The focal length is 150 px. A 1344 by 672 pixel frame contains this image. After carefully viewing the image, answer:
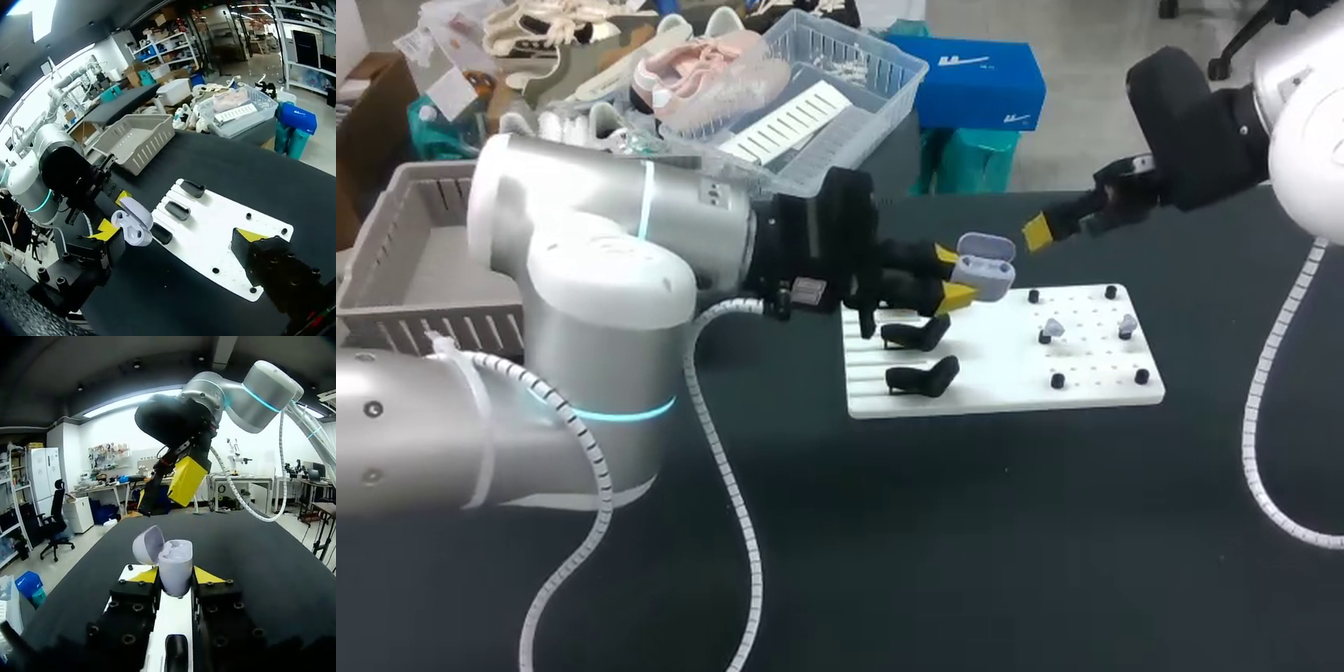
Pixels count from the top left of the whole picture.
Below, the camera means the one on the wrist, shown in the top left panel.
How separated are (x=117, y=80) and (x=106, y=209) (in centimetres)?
462.1

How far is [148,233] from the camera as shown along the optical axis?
151 millimetres

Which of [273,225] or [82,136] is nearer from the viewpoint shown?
[273,225]

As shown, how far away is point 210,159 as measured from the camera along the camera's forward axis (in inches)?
15.42

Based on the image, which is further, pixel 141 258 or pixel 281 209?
pixel 141 258

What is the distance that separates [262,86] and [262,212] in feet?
3.78

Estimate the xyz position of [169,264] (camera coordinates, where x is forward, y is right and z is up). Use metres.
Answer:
(0.253, 0.000, -0.194)

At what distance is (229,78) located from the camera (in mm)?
2732

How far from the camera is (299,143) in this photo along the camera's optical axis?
2.701 feet

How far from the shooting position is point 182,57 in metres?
2.87

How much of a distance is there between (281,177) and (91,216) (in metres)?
0.38

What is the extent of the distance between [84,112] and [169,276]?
3282 millimetres

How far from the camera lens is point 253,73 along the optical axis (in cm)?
258.8

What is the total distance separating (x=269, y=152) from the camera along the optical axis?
12.72 inches

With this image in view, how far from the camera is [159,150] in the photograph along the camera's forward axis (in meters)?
0.52

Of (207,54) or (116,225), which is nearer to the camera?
(116,225)

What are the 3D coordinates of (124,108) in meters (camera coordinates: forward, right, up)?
(1.213, -0.397, 0.532)

